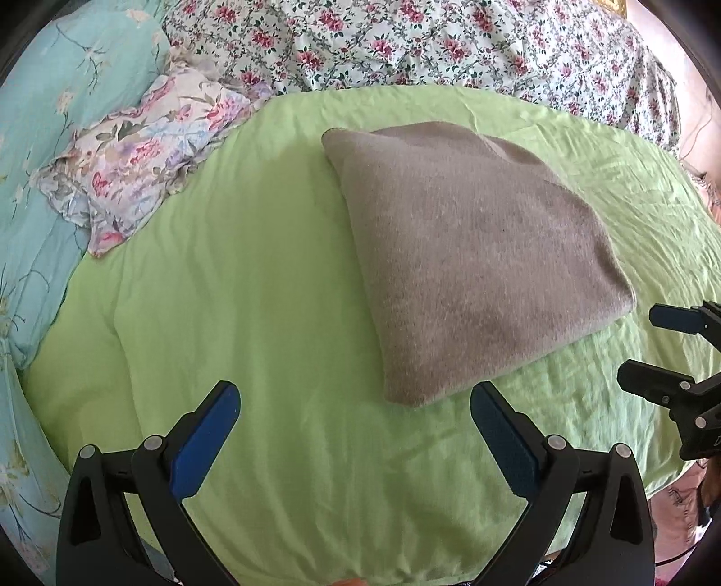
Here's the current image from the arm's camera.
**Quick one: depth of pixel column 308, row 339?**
20.4 cm

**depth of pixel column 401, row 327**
15.8 cm

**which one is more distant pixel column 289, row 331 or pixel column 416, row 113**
pixel column 416, row 113

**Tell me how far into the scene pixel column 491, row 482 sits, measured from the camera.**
13.6 cm

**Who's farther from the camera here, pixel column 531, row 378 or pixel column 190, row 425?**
pixel column 531, row 378

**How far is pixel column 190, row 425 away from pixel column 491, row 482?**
17.3 cm

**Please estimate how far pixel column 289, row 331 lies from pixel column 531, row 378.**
18.7 cm

